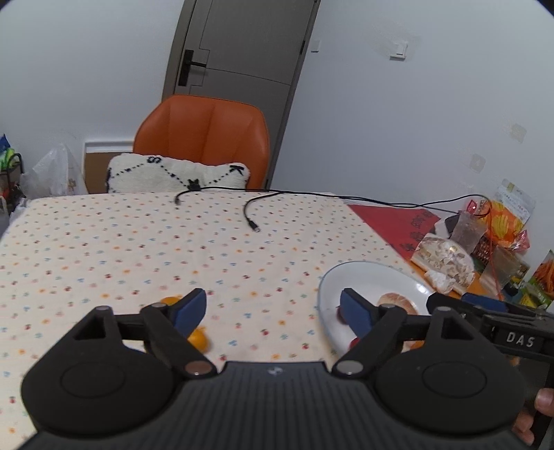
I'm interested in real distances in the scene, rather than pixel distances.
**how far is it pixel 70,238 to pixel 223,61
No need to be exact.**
150 cm

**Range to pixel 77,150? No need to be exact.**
122 cm

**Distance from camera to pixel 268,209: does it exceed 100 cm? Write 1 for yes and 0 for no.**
0

